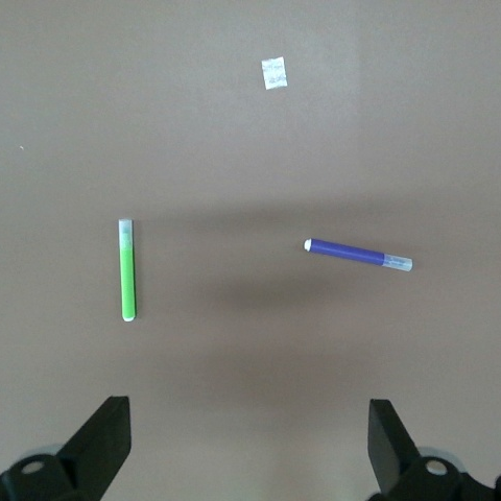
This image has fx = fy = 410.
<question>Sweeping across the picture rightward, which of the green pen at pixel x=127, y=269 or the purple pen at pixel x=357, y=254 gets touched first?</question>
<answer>the green pen</answer>
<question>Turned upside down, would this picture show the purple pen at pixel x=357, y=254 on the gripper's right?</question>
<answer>no</answer>
